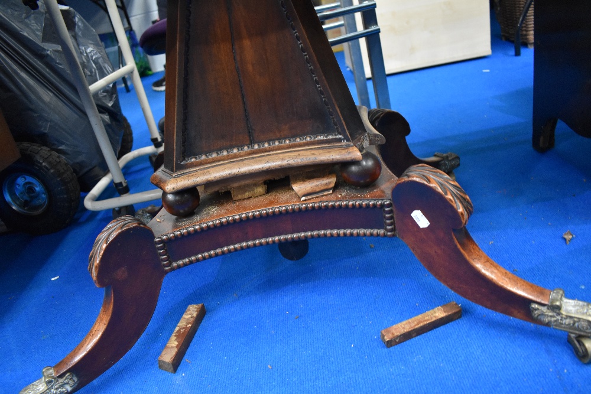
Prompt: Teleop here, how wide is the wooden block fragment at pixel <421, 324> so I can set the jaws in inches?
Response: 1.0

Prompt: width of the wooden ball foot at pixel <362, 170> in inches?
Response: 2.3

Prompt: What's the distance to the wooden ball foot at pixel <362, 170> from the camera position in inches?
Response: 37.8

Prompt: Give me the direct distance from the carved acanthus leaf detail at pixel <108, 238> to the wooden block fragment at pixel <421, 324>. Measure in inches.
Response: 18.3

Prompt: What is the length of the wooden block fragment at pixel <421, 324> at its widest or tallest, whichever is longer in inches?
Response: 4.9

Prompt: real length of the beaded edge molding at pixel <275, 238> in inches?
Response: 13.8

